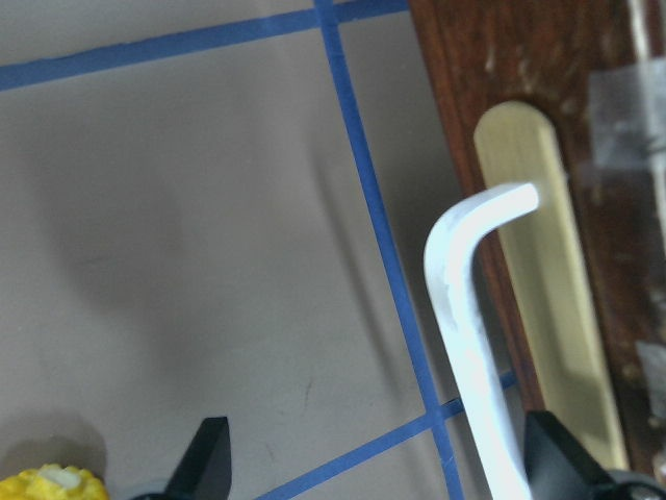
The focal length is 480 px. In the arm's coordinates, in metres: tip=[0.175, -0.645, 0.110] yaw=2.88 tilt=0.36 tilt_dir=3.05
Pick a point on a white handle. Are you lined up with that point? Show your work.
White handle: at (454, 239)
Going straight down, the gripper lands at: (290, 348)
Offset right in the image ~ 0.005 m
Offset up in the image ~ 0.062 m
Image right, in the arm's axes = (cos(yaw), sin(yaw)) = (cos(2.88), sin(2.88)) = (-0.966, 0.259)
Image up, in the arm's axes = (-sin(yaw), cos(yaw)) = (-0.259, -0.966)
Move = offset right * image right + offset up * image up = 0.005 * (-0.966, 0.259) + 0.062 * (-0.259, -0.966) = (-0.021, -0.059) m
New position = tip + move = (0.175, -0.645) + (-0.021, -0.059) = (0.154, -0.704) m
Distance to move = sqrt((-0.021)**2 + (-0.059)**2) = 0.063 m
Lined up (within 0.02 m)? 0.063 >= 0.02, so no
